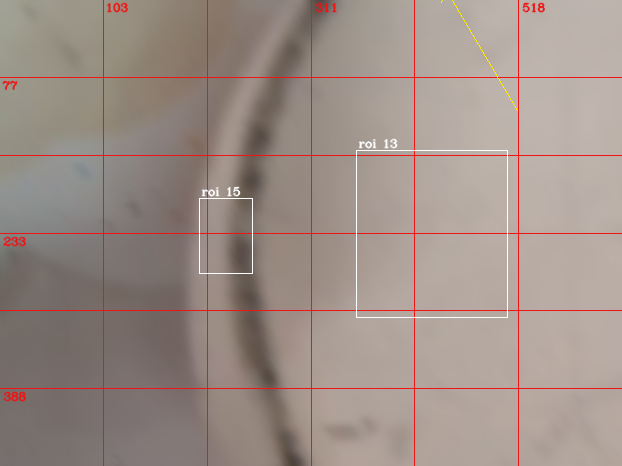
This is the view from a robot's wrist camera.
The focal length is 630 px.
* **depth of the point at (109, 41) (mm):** 82
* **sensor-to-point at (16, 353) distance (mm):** 157
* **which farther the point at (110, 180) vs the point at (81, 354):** point at (81, 354)
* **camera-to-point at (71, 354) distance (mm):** 154
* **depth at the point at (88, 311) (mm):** 156
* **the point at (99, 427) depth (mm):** 148
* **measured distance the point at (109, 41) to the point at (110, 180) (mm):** 22
